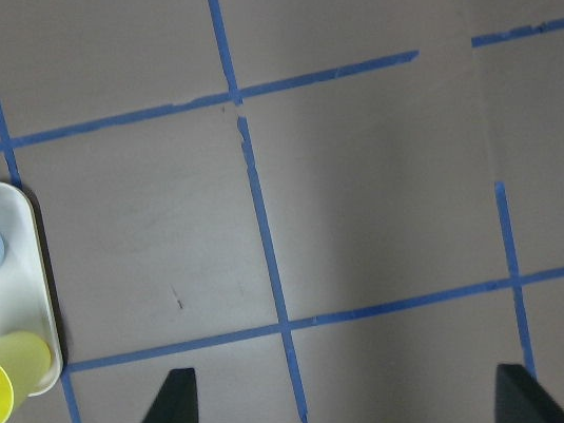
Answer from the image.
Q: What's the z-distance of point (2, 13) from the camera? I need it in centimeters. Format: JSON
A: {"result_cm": 49.5}
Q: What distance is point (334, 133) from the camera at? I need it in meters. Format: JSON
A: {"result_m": 0.486}
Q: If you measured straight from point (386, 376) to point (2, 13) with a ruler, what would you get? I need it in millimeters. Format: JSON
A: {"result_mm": 537}
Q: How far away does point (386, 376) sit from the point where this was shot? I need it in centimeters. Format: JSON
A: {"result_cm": 51.2}
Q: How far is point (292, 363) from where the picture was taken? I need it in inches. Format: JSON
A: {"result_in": 20.4}
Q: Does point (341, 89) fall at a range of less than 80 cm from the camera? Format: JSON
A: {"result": true}
